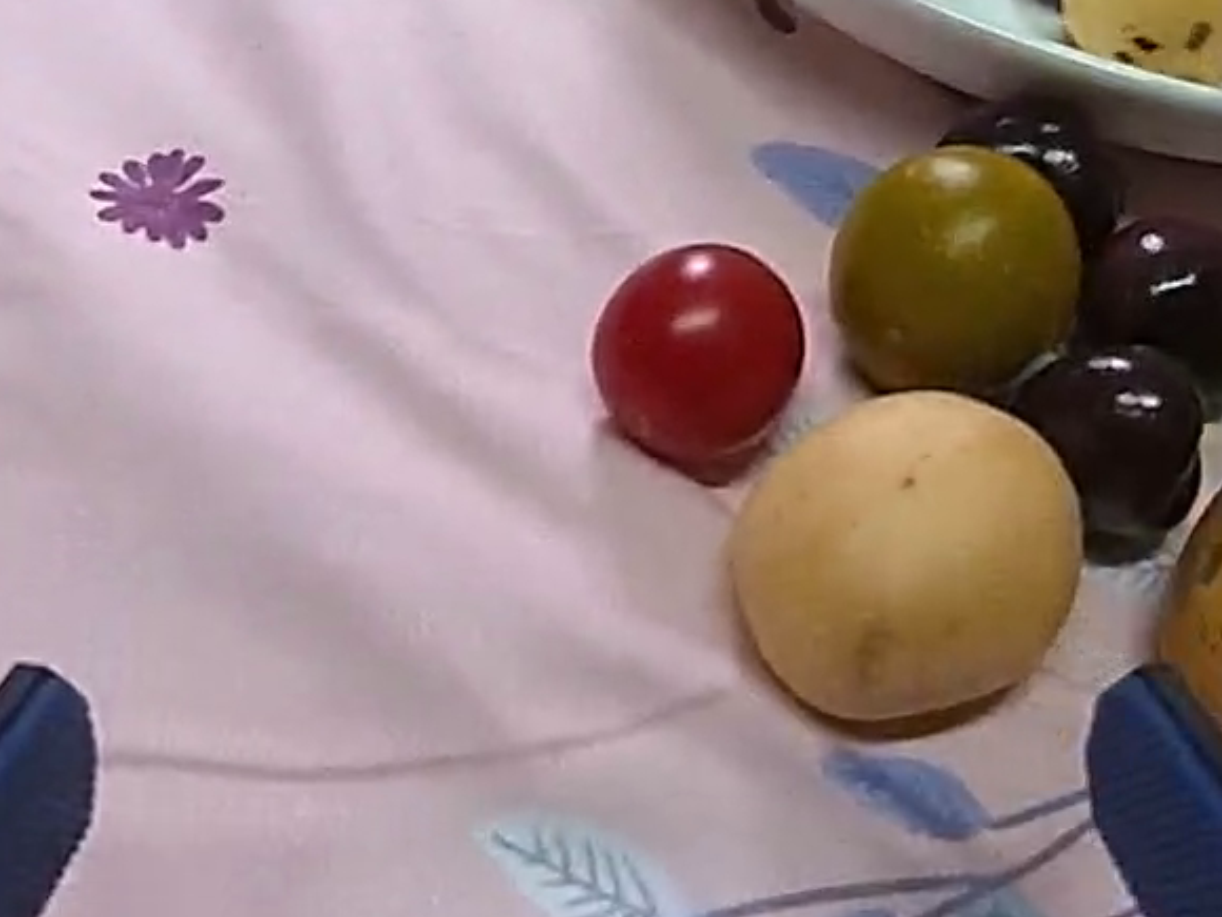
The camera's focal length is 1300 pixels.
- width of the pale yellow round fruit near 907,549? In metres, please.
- 0.045m
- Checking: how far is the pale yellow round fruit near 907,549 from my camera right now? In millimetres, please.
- 149mm
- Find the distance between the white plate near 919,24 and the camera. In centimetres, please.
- 22.4cm
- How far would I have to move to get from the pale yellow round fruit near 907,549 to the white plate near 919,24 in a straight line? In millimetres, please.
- 112mm
